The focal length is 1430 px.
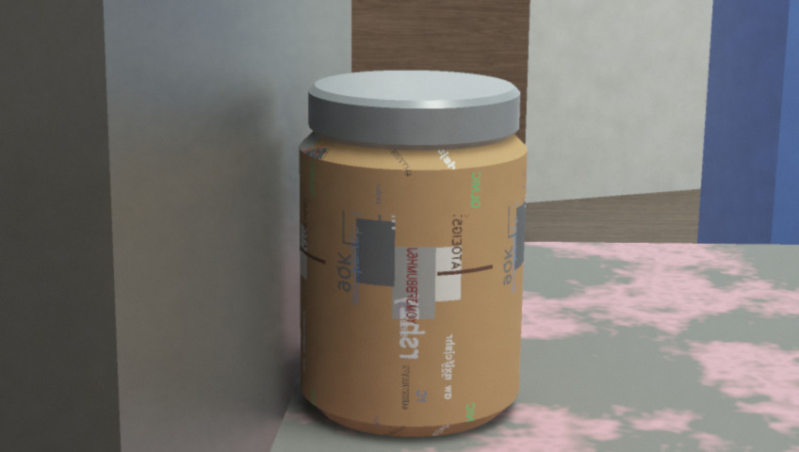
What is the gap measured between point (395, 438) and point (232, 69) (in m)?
0.146

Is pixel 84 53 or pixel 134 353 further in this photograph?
pixel 134 353

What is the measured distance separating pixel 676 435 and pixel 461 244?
0.095 metres

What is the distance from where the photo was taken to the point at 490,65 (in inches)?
131.16

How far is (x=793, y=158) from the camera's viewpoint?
167.1 centimetres

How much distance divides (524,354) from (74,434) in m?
0.287

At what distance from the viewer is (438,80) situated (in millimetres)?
462

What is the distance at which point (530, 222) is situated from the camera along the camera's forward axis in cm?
353.1

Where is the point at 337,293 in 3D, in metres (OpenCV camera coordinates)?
(-0.019, 0.021, 0.441)

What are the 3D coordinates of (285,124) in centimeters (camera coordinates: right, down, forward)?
(-3.6, -3.2, 44.9)

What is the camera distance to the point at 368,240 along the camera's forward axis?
0.431 metres

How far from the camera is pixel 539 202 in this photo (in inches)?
147.17

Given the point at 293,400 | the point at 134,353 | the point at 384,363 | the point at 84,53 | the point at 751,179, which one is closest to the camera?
the point at 84,53

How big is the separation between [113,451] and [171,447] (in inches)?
1.66

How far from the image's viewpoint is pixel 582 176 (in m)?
3.780

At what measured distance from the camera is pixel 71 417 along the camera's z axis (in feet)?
0.853

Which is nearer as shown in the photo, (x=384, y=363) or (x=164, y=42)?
(x=164, y=42)
